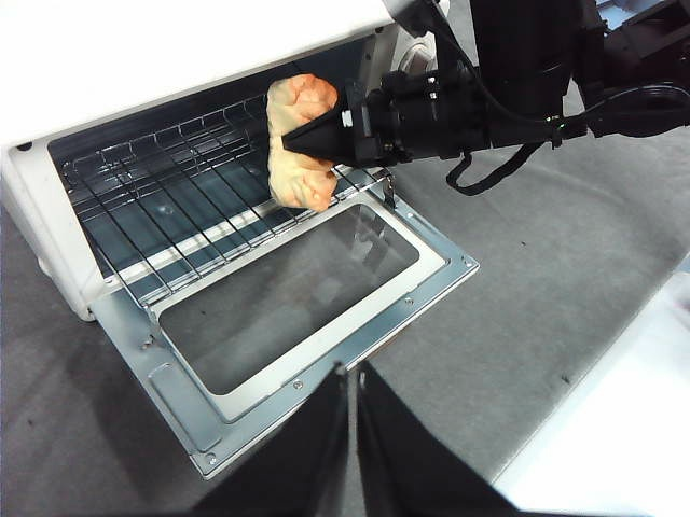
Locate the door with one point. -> (x=292, y=303)
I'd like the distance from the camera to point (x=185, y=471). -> 348 millimetres
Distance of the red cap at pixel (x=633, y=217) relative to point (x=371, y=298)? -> This image doesn't seem to have a red cap in it.
